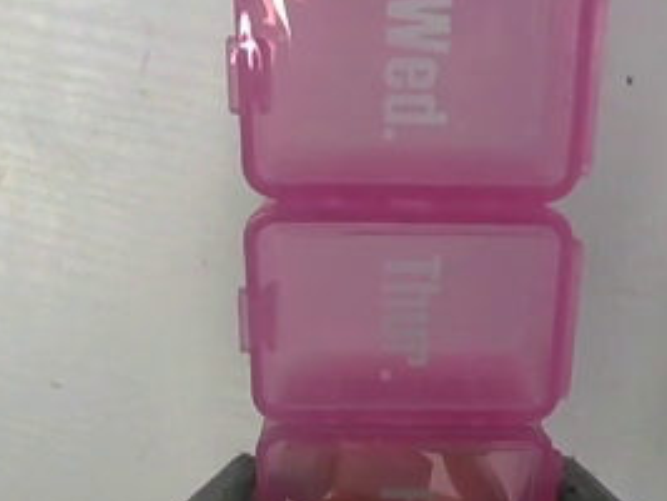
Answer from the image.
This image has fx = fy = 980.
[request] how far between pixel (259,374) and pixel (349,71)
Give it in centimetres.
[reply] 3.9 cm
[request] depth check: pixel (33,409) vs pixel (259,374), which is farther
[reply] pixel (33,409)
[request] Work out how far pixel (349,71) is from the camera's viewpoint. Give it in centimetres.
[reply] 11.0 cm
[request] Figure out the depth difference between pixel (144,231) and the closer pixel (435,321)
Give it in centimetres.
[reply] 11.1 cm
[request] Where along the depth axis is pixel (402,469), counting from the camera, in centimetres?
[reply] 12.6 cm
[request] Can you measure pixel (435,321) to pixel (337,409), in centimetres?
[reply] 1.7 cm
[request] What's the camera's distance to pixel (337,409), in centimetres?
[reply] 12.3 cm
